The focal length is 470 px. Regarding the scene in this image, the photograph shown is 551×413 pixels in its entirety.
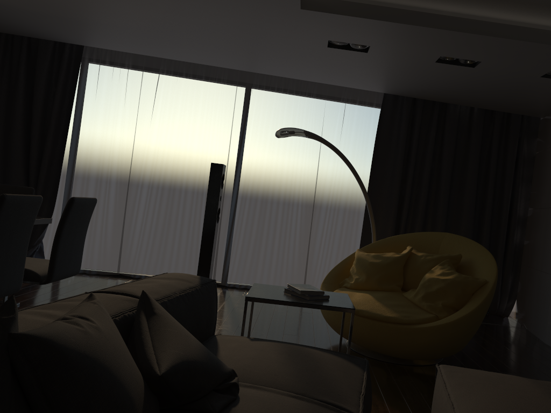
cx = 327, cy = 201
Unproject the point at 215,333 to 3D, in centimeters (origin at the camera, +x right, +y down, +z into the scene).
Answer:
(-89, 104, 374)

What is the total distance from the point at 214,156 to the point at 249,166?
431 mm

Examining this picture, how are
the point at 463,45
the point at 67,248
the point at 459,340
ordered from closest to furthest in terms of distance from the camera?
the point at 67,248, the point at 459,340, the point at 463,45

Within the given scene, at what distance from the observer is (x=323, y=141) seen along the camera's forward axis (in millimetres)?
4437

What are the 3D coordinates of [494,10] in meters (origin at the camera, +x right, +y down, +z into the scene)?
(1.23, -1.41, 3.49)

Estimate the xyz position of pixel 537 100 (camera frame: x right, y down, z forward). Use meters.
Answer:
(2.22, -1.07, 5.00)

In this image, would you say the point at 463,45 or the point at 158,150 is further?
the point at 158,150

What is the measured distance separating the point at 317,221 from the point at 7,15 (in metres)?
3.76

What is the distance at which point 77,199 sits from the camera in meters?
3.05

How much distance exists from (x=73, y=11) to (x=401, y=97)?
348cm

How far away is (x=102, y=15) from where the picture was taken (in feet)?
13.3

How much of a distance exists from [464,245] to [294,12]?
2360mm

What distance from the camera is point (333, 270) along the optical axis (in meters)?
4.38

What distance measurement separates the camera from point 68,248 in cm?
311

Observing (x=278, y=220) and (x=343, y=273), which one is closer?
(x=343, y=273)

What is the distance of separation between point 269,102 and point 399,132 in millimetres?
1609

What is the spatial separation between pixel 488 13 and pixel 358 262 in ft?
7.41

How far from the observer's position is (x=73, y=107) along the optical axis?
541 cm

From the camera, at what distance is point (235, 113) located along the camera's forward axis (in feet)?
18.8

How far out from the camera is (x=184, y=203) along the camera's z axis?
5587 millimetres

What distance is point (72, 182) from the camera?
17.9 feet

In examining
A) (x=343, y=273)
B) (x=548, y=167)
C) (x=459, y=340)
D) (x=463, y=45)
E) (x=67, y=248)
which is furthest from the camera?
(x=548, y=167)

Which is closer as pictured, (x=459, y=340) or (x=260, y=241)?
(x=459, y=340)
